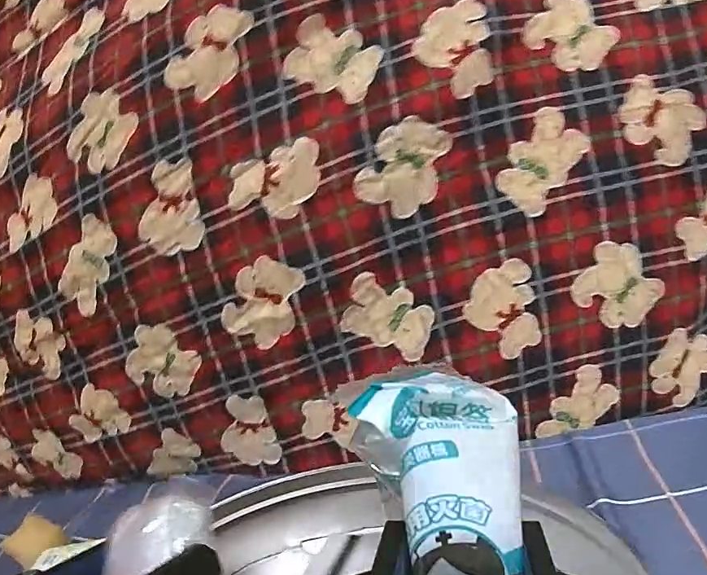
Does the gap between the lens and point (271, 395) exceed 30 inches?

No.

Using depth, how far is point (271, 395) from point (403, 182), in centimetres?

About 20.7 centimetres.

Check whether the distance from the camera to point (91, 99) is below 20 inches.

Yes.

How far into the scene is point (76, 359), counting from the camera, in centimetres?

About 43.0 centimetres.

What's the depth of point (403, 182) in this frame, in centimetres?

About 37.3 centimetres.

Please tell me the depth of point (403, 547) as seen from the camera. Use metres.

About 0.100 metres.

